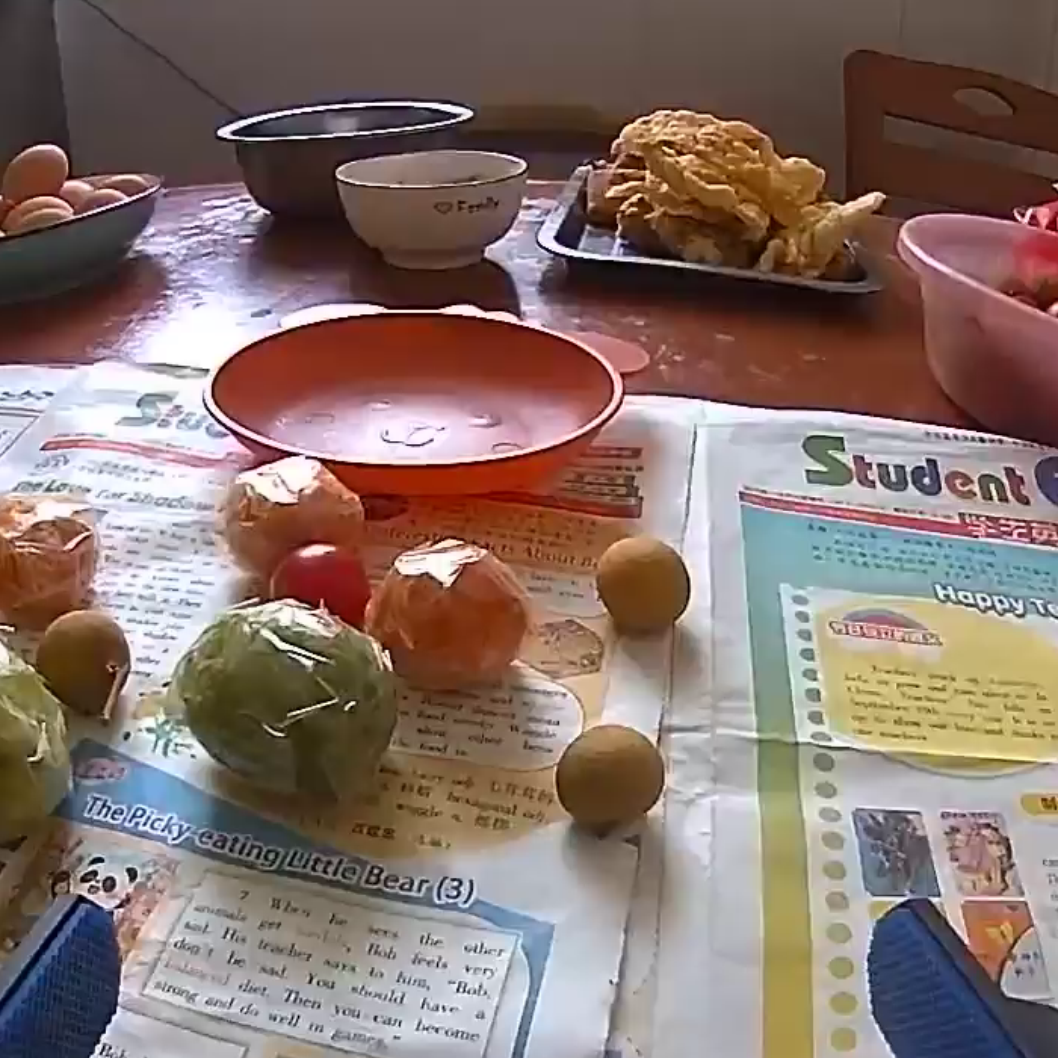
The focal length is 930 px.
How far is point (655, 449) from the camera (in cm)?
33.9
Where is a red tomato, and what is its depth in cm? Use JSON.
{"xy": [316, 573], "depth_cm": 24.7}
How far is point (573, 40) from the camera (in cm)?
111.4
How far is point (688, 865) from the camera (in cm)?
20.1
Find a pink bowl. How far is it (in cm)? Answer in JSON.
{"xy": [1030, 375], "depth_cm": 32.6}
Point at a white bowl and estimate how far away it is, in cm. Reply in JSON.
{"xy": [442, 204], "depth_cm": 46.7}
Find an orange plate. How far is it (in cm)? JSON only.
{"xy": [416, 402], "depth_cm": 36.6}
